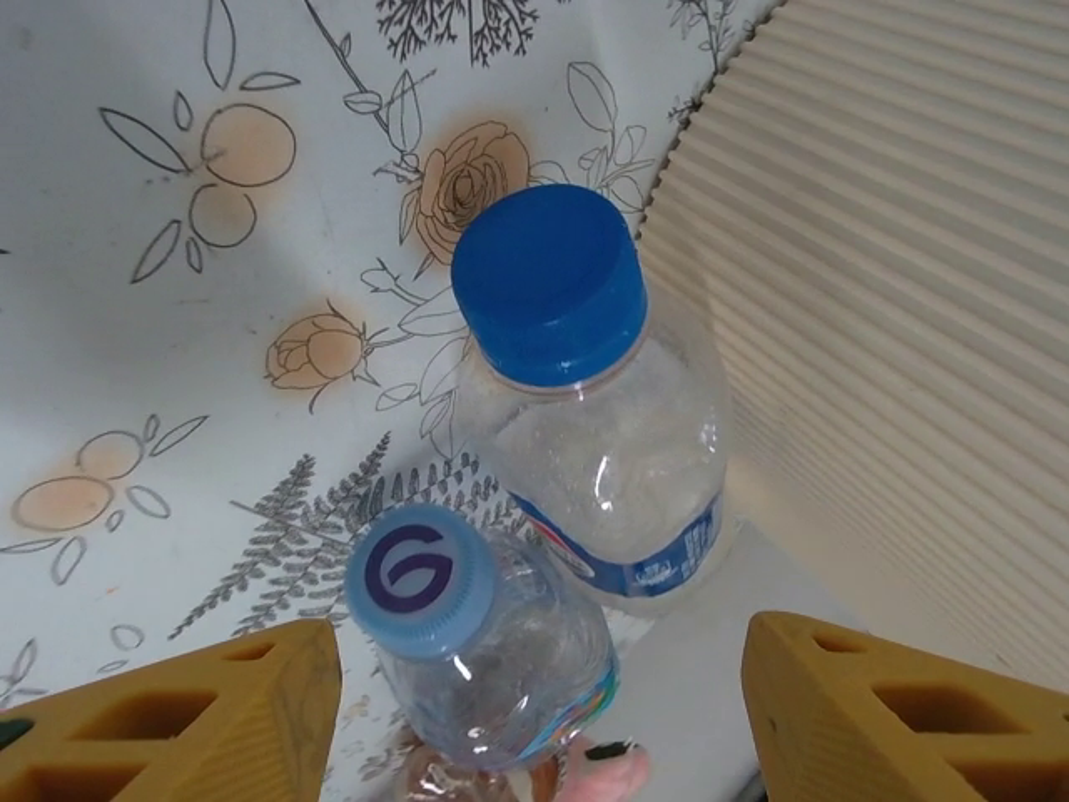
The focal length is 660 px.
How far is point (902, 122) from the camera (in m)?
0.123
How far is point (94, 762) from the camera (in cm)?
5.9
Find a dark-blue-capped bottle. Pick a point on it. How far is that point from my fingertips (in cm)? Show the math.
Where the fingertips would meet: pixel (540, 646), depth ~ 9.3 cm
Dark-blue-capped bottle: pixel (585, 418), depth ~ 12.9 cm
Ahead = object depth - fingertip depth = 12.9 - 9.3 = 3.6 cm
Right of the fingertips ~ 0.9 cm
Down from the fingertips ~ -3.2 cm
Straight-line distance = sqrt(ahead**2 + right**2 + down**2) = sqrt(3.6**2 + 0.9**2 + (-3.2)**2) = 4.9 cm
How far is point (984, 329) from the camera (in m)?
0.110
